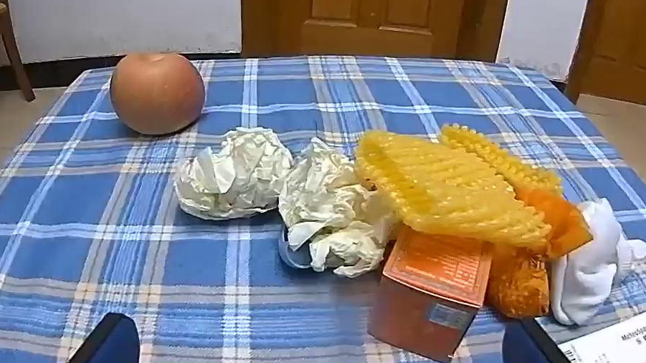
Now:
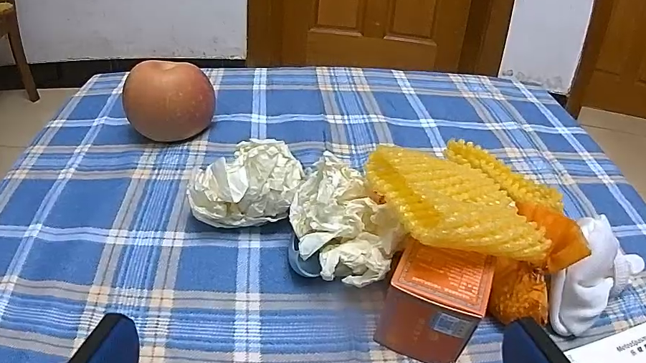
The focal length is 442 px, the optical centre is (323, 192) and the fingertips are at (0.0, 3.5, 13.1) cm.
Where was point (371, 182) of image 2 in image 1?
[361, 169]
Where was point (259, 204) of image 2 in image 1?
[247, 195]
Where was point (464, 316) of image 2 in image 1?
[461, 307]
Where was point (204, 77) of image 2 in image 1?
[193, 69]
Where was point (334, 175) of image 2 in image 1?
[323, 162]
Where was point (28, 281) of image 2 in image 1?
[16, 280]
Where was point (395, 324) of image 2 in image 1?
[389, 316]
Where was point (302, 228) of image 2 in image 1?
[292, 218]
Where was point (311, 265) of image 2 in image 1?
[301, 256]
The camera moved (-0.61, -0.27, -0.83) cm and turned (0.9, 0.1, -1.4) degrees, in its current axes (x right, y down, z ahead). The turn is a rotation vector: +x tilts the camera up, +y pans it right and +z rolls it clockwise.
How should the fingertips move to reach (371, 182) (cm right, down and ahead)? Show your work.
Match in image 1: (361, 169)
Lens distortion: too large to triangulate
Depth by eye: about 21.5 cm
Right of the camera = (x - centre x) * depth / focal length = (371 - 323) * 21.5 / 442 = 2.3 cm
Down from the camera = (y - centre y) * depth / focal length = (182 - 192) * 21.5 / 442 = -0.5 cm
From the fingertips = (right, down, depth) - fingertips = (2.3, -0.5, 21.5) - (0.0, 3.5, 13.1) = (2.3, -4.0, 8.4) cm
Between the fingers? no
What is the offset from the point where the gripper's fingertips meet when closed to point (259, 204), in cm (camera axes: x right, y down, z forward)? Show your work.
Match in image 1: (247, 195)
Lens distortion: small
Corrected for the turn = (247, 195) rotated by (-0.9, -0.1, 1.4) degrees = (246, 200)
Parallax in x = 246 - 259 = -13 px
Pixels from centre = 246 - 323 = -77 px
Depth = (focal length * move right - pixels from centre * move ahead) / parallax = (442 * (-0.61) - (-77) * (-0.83)) / (-13) = (-269.62 - 63.91) / (-13) = -333.53 / (-13) = 25.7 cm
Right of the camera = (x - centre x) * depth / focal length = (259 - 323) * 25.7 / 442 = -3.7 cm
Down from the camera = (y - centre y) * depth / focal length = (204 - 192) * 25.7 / 442 = 0.7 cm
From the fingertips = (right, down, depth) - fingertips = (-3.7, 0.7, 25.7) - (0.0, 3.5, 13.1) = (-3.7, -2.8, 12.6) cm
Between the fingers? no
